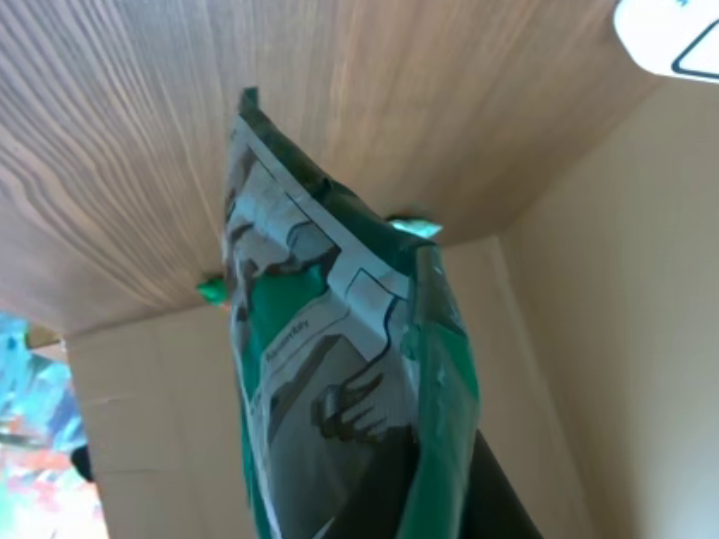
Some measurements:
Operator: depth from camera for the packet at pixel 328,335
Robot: It's roughly 4.9 in from the lens.
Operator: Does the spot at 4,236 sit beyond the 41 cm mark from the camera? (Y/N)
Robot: Y
